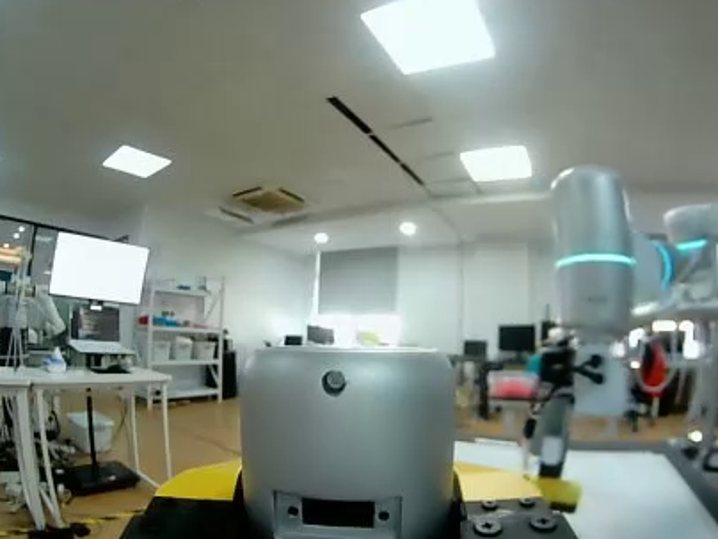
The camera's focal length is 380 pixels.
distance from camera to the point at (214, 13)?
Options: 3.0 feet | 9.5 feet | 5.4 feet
5.4 feet
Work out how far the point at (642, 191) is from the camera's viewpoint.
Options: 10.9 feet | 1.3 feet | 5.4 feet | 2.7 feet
10.9 feet
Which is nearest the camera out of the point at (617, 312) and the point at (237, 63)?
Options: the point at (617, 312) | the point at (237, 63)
the point at (617, 312)
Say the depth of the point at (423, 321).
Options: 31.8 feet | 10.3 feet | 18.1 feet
18.1 feet
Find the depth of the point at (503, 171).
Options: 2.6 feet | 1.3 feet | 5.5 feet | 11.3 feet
11.3 feet
